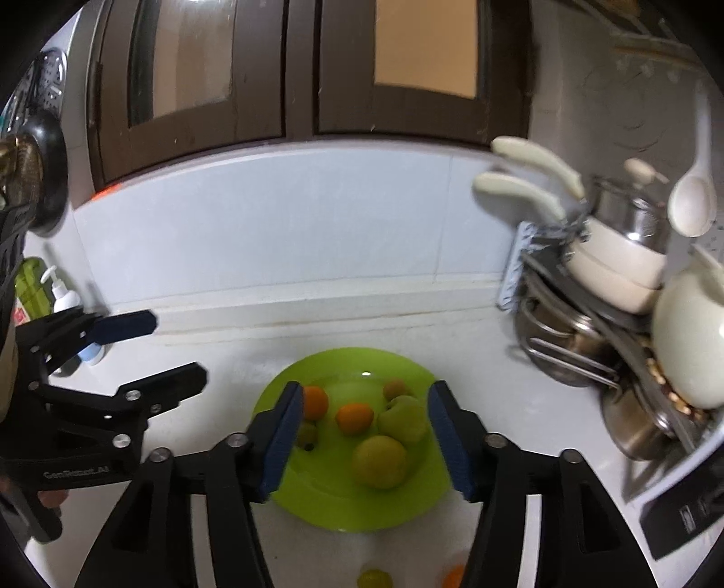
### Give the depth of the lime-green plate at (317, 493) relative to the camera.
About 8.4 inches.

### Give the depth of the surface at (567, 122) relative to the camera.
About 10.9 inches.

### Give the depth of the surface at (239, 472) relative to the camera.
About 2.6 inches.

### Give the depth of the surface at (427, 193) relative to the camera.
About 13.6 inches.

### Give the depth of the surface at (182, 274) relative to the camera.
About 13.9 inches.

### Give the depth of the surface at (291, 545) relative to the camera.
About 6.9 inches.

